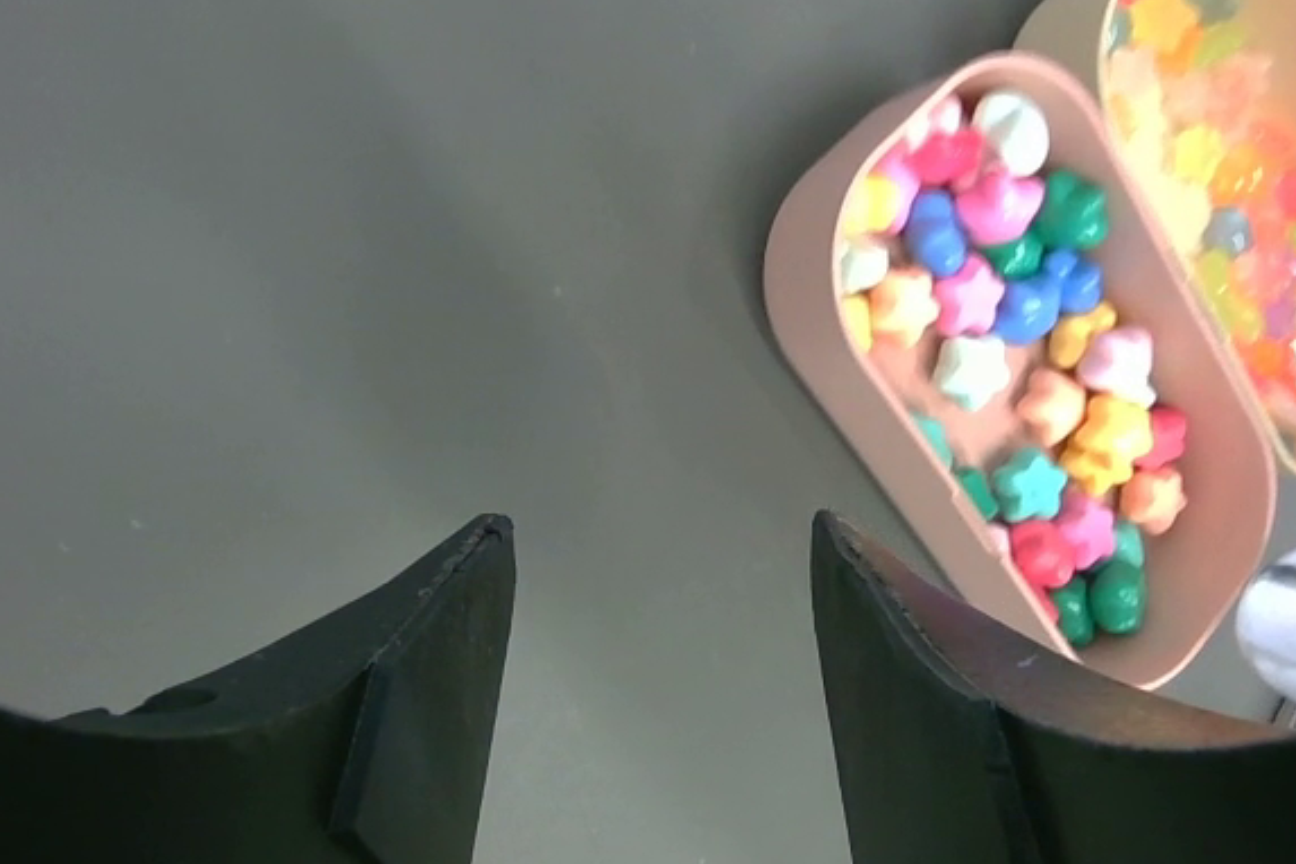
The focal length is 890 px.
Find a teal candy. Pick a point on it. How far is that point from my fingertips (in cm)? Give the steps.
Where the fingertips would meet: pixel (659, 536), depth ≈ 14.9 cm
Teal candy: pixel (1073, 600), depth ≈ 28.4 cm
Ahead = object depth − fingertip depth = 28.4 − 14.9 = 13.5 cm
Right of the fingertips ≈ 13.5 cm
Down from the fingertips ≈ 3.8 cm
Distance = √(ahead² + right² + down²) = √(13.5² + 13.5² + 3.8²) = 19.5 cm
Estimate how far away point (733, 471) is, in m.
0.25
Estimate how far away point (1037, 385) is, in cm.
28.3
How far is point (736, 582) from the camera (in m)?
0.26
